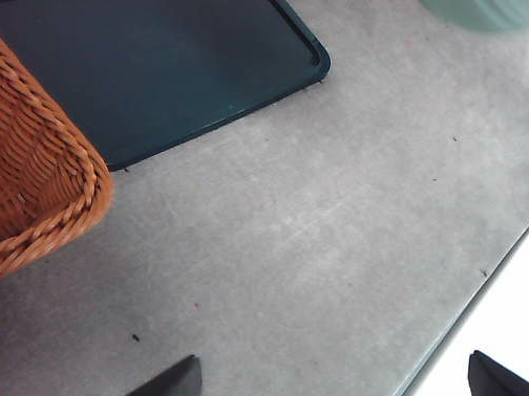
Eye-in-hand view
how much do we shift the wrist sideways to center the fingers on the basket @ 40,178 left: 17.5 cm
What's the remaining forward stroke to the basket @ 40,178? 17.4 cm
